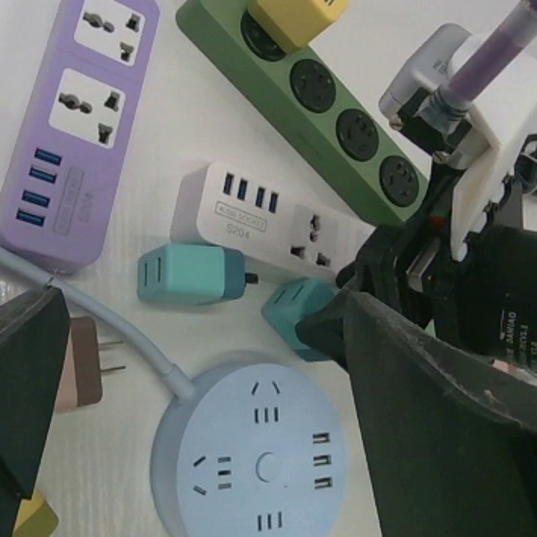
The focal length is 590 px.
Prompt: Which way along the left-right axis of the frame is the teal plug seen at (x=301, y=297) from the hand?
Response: right

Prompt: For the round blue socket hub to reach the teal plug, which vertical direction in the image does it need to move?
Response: up

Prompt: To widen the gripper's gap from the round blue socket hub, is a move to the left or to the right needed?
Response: left

